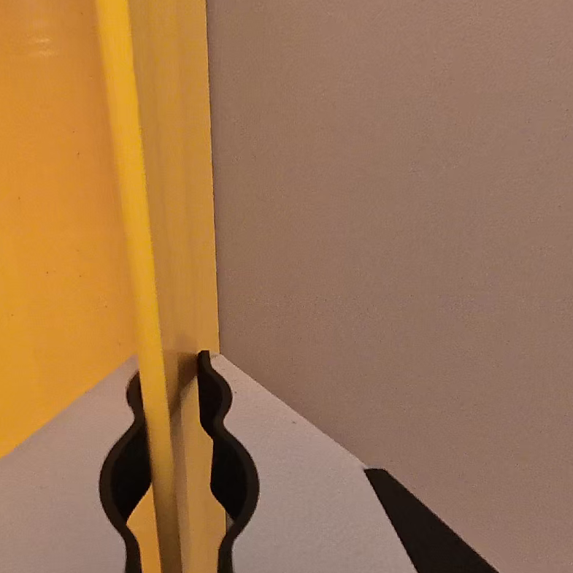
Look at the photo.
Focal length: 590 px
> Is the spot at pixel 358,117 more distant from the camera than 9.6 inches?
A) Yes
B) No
B
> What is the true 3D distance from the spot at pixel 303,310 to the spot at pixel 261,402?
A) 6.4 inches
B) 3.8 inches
B
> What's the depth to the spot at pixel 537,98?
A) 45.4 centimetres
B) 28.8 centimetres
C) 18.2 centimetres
C
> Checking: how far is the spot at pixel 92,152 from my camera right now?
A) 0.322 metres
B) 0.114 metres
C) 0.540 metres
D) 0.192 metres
D
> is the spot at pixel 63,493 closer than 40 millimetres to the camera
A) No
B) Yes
A
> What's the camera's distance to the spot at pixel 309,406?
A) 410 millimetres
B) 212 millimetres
B
